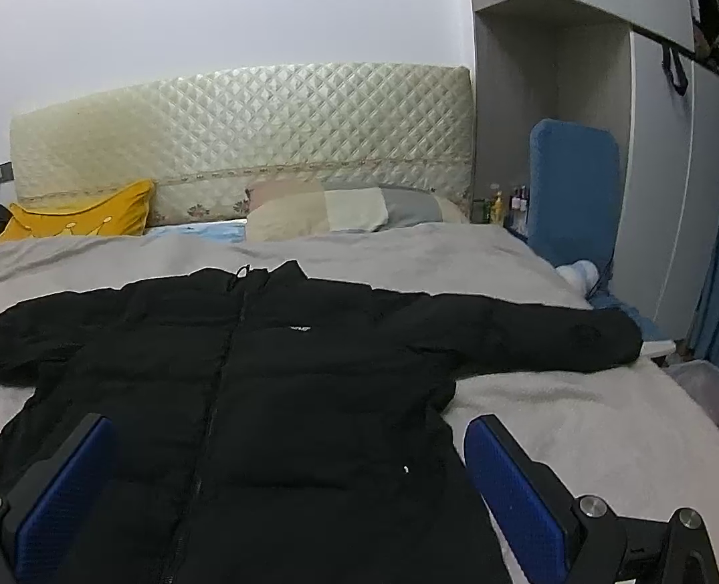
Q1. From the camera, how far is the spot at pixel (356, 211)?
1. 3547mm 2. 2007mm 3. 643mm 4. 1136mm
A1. 4. 1136mm

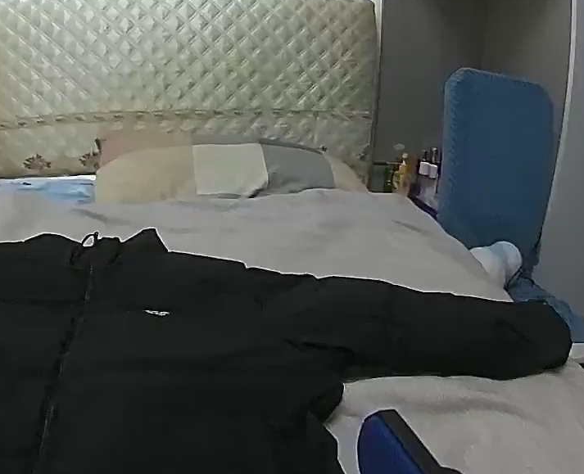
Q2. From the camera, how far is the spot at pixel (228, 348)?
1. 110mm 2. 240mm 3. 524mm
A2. 3. 524mm

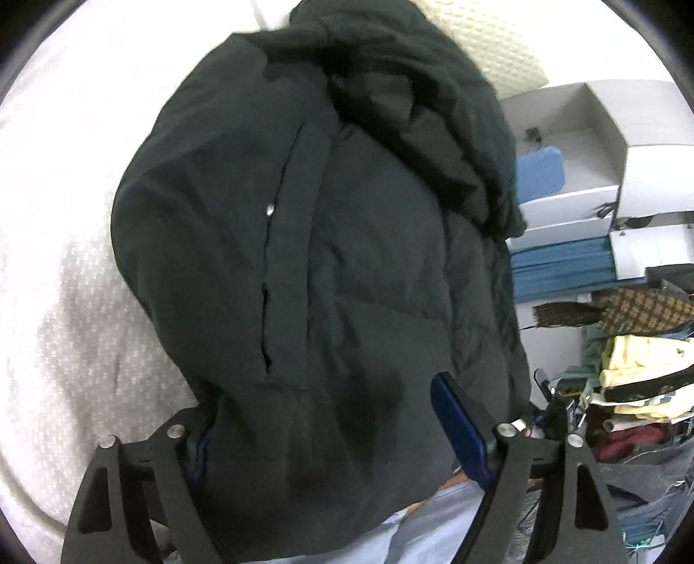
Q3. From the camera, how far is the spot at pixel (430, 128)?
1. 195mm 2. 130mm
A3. 1. 195mm

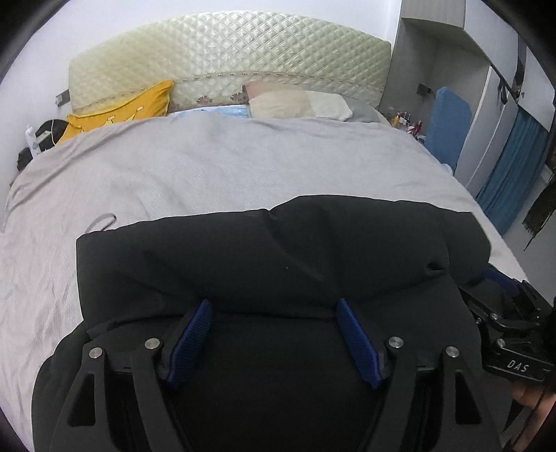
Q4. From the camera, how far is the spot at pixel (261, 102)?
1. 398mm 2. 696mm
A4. 2. 696mm

